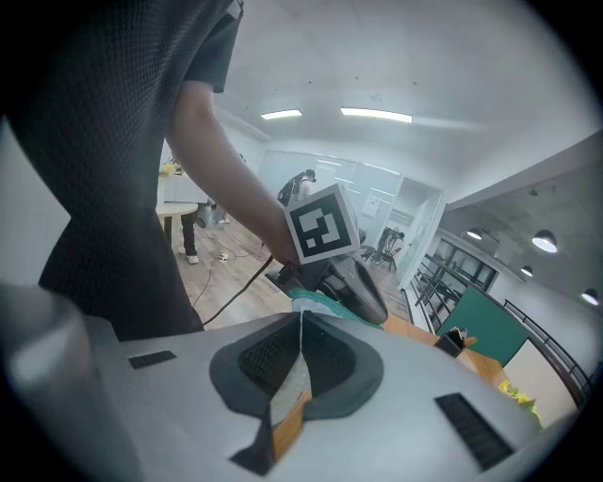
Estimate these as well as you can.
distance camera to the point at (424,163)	2206 mm
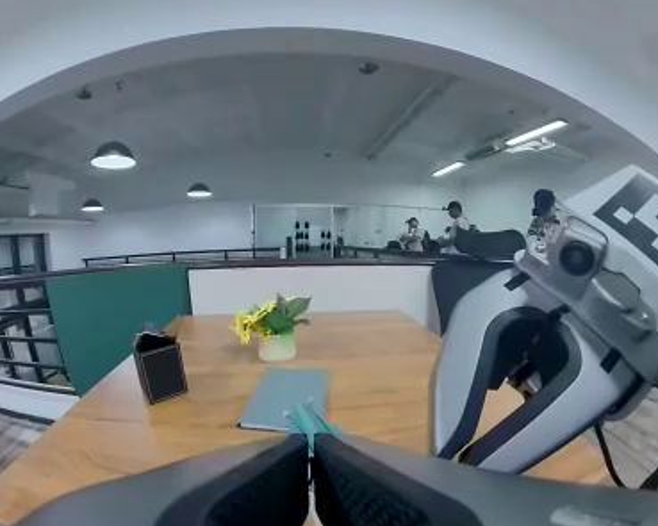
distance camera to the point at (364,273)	1187 mm
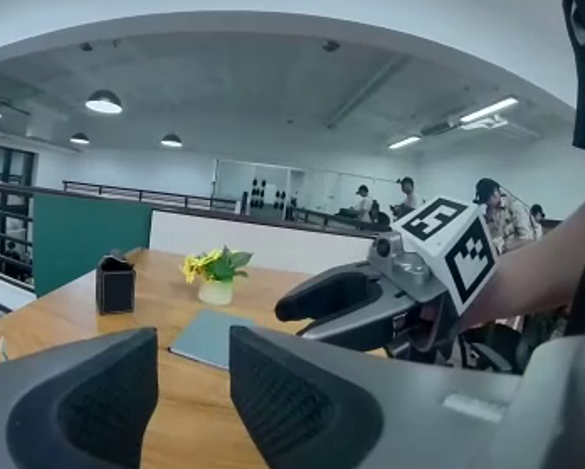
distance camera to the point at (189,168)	4810 mm
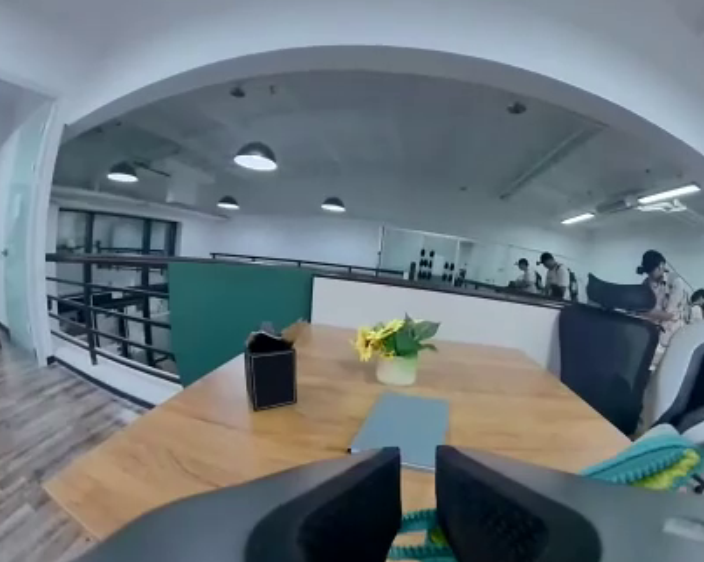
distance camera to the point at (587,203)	3958 mm
